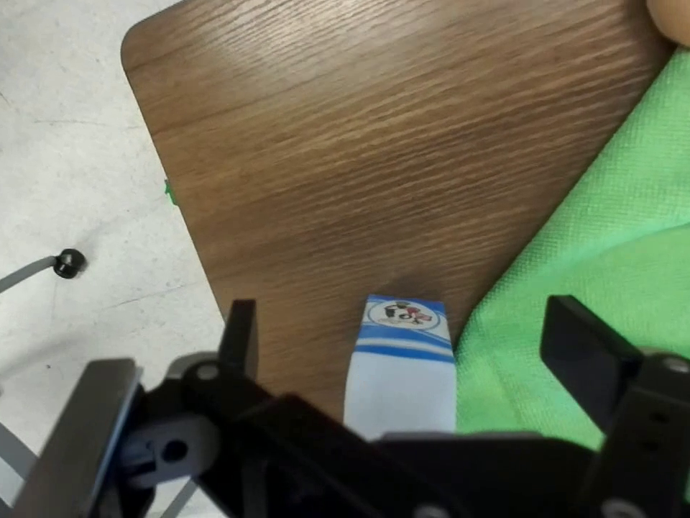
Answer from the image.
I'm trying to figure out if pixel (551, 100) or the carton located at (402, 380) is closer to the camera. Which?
the carton located at (402, 380)
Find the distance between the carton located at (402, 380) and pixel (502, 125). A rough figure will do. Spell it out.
thirteen centimetres
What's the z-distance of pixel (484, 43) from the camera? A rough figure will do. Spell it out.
twenty-four centimetres
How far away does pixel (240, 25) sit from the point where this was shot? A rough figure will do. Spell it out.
twenty-five centimetres
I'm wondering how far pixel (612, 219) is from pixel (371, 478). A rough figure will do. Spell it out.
nineteen centimetres
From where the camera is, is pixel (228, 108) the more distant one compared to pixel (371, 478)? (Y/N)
Y
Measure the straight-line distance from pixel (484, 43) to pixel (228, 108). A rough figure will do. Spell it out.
twelve centimetres
